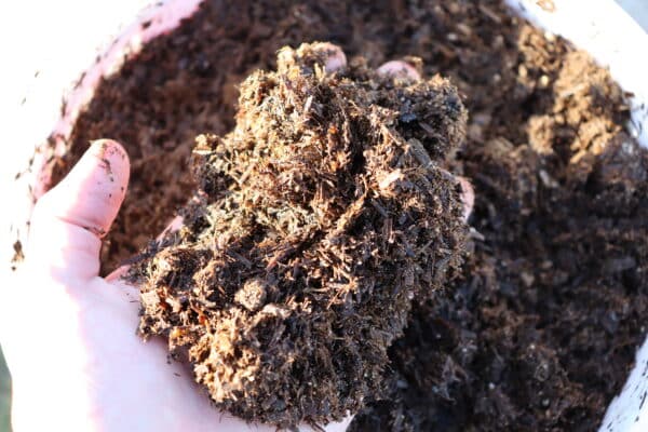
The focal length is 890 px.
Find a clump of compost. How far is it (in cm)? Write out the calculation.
Location: (309, 239)
Edges: (221, 404), (396, 77)
Span in pixels = √((396 - 221)² + (404 - 77)²) = 371 px
Real span ≈ 14.0 cm
Depth = focal length × real span / span in pixels = 890 × 14.0 / 371 = 33.6 cm
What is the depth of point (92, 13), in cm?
42.4
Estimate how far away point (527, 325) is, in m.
0.413
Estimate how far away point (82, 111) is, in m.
0.444
